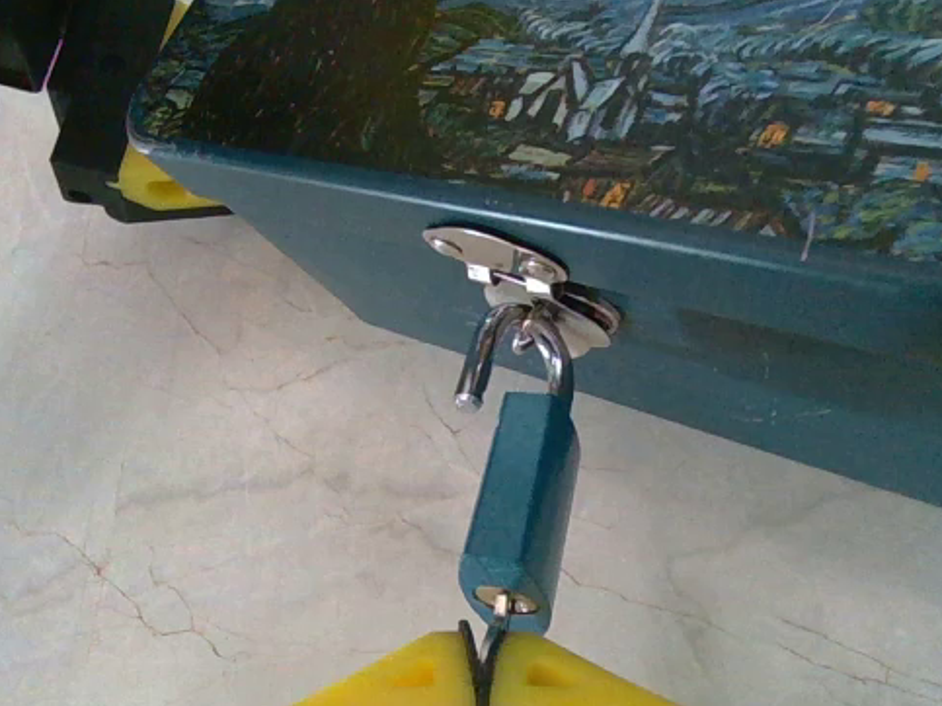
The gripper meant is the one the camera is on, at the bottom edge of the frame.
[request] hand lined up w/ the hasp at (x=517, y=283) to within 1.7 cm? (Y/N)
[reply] N
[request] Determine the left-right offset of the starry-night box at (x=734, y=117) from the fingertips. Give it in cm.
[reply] Right 2.7 cm
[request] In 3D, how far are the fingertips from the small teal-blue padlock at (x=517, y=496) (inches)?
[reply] About 0.9 in
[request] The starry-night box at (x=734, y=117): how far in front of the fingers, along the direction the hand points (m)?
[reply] About 0.021 m
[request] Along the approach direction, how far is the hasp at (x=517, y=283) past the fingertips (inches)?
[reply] About 1.5 in
